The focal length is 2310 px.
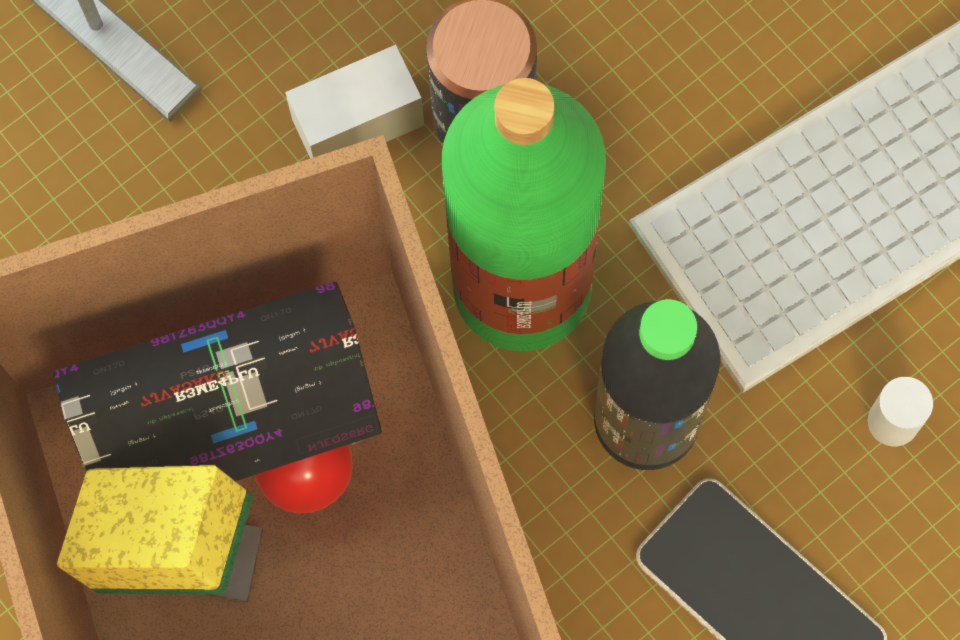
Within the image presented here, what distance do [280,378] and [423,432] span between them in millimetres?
155

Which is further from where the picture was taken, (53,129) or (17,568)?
(53,129)

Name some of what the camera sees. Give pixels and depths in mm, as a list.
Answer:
- box (227,391): 1296 mm
- bottle (523,212): 1210 mm

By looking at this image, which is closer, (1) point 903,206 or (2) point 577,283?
(2) point 577,283

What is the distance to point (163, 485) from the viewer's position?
126.3 centimetres

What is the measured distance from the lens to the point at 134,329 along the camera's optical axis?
1393 mm

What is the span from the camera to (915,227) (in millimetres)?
1448

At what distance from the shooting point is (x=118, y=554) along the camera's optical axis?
1.253 metres

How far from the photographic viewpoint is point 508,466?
1.427 metres

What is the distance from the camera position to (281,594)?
4.608 feet

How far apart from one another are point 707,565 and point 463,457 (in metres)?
0.171

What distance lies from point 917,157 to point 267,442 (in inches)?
17.87

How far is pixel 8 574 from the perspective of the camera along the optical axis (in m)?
1.191

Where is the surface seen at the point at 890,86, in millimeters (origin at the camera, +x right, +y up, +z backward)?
(262, 149, -1474)

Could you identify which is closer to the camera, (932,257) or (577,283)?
(577,283)

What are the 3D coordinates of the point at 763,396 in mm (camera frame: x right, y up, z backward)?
(176, -48, -1437)

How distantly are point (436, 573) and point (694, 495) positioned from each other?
16.5cm

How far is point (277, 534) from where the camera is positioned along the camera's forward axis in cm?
141.5
